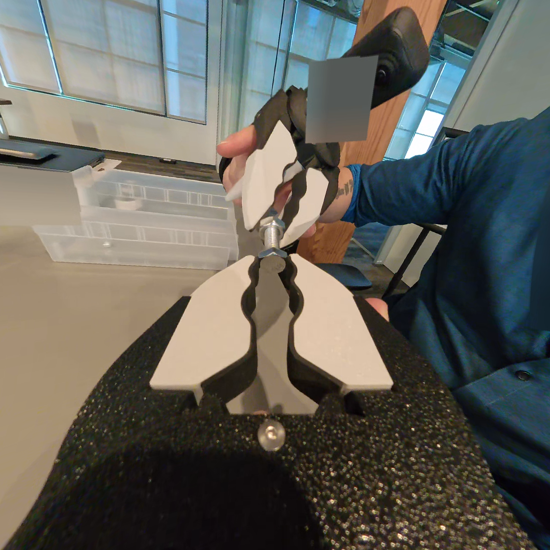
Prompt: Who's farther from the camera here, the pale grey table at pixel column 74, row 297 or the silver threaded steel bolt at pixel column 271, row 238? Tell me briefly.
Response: The pale grey table, by depth.

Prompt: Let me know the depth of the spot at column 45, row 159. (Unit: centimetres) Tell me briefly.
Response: 49.5 cm from the camera.

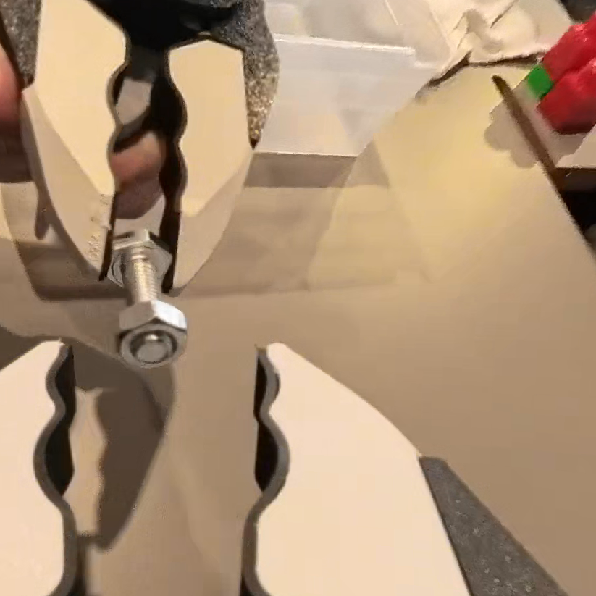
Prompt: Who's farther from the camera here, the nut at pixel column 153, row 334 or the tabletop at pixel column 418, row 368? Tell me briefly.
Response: The tabletop, by depth.

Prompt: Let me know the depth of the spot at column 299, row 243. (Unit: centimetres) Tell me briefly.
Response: 43.7 cm from the camera.

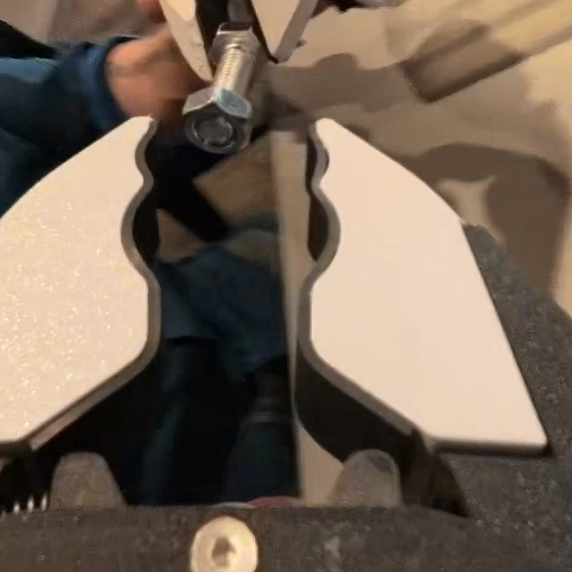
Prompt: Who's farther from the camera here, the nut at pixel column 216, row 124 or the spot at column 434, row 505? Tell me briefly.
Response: The nut at pixel column 216, row 124, by depth.

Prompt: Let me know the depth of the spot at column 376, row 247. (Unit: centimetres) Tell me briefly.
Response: 9.1 cm from the camera.

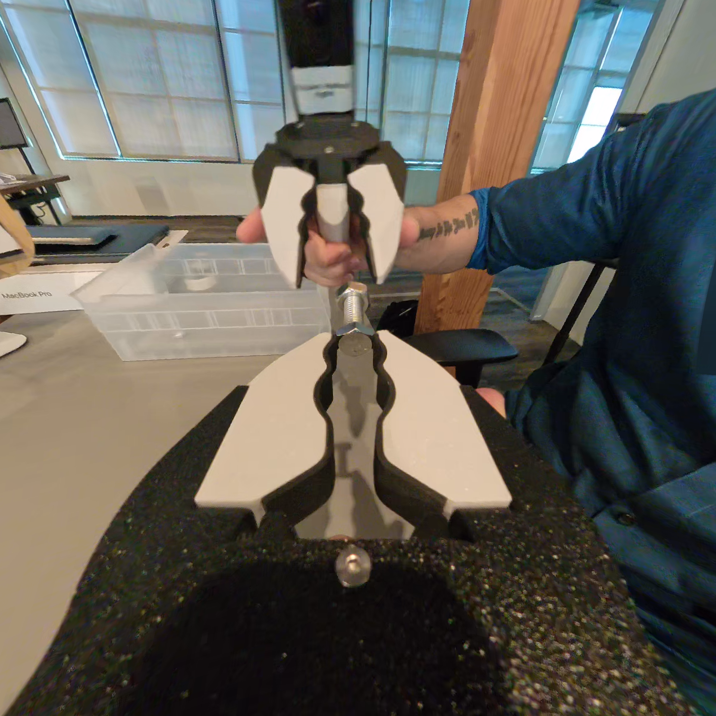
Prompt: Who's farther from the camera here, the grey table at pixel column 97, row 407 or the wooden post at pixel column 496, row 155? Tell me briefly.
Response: The wooden post, by depth.

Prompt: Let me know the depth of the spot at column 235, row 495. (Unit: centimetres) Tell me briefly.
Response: 6.3 cm from the camera.

